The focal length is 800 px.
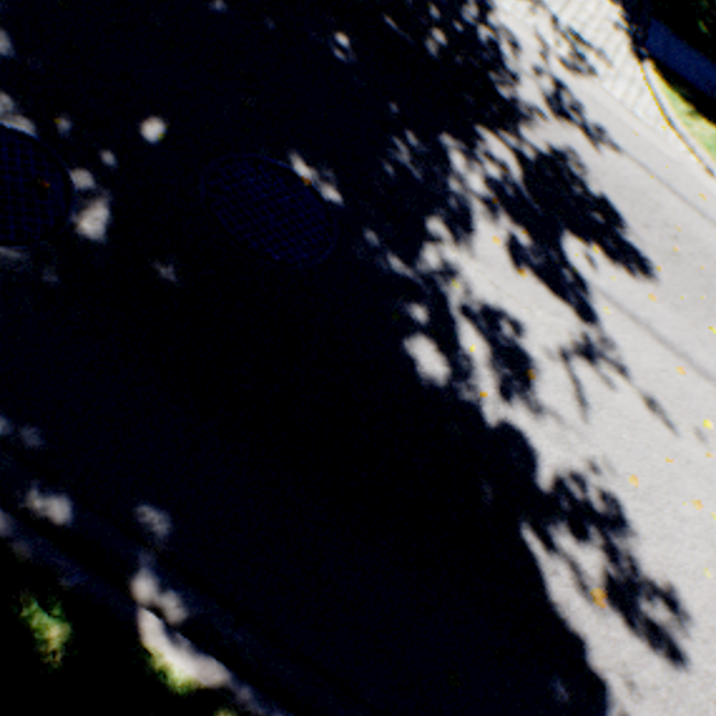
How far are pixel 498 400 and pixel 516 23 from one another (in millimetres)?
6028

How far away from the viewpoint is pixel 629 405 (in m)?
7.33

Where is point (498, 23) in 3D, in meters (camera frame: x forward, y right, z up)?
(10.35, 1.63, 3.95)

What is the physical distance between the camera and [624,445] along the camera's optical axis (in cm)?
698

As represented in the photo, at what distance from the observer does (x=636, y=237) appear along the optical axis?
9072mm

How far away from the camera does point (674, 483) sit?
702 cm

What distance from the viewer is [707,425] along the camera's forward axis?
7.71 m

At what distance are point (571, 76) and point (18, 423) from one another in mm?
8420

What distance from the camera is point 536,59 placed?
1032cm

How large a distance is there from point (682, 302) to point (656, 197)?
5.40 feet

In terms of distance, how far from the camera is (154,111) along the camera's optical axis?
6528 mm

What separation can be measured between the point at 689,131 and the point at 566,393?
5708 millimetres

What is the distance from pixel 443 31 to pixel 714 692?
24.0 feet

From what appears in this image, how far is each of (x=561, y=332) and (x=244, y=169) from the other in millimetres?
3133

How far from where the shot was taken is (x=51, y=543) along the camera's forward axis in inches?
159

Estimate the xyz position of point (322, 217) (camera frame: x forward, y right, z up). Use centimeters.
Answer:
(678, -32, 112)

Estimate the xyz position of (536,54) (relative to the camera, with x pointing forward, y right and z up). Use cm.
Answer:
(1038, 209, 359)

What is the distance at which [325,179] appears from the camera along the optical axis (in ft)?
23.2
